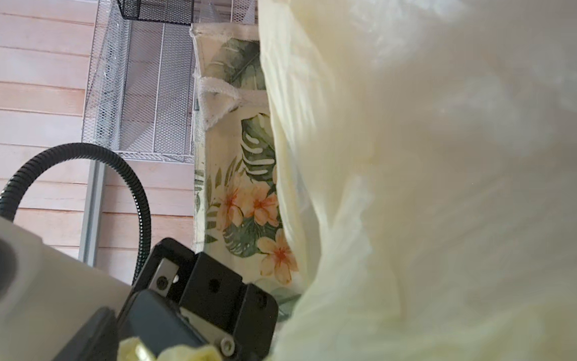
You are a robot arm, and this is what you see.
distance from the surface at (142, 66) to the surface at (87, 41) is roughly 0.19 metres
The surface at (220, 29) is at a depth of 0.25 metres.
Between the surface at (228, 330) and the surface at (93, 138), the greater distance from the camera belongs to the surface at (93, 138).
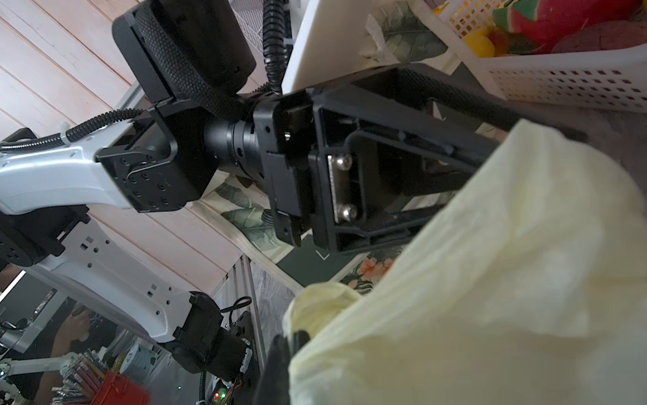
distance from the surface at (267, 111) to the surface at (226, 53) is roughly 0.07 metres
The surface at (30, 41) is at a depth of 0.54 metres.
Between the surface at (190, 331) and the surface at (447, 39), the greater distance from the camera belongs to the surface at (190, 331).
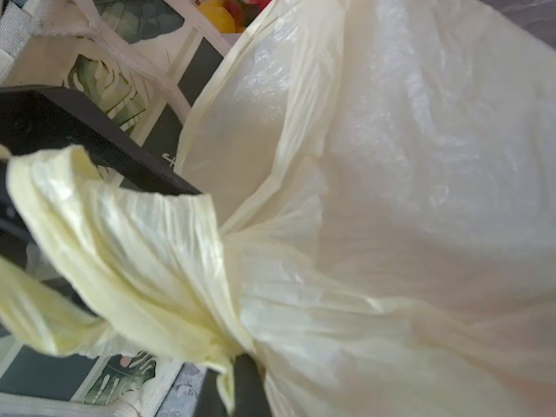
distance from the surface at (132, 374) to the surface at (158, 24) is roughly 0.27 metres
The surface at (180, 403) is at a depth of 0.33 metres.
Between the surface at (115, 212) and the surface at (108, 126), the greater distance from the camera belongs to the surface at (108, 126).
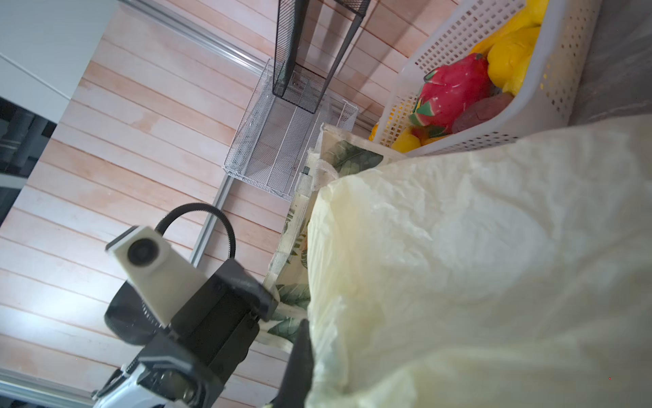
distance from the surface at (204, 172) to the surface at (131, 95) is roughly 0.31 metres
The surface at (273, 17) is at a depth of 0.59 metres.
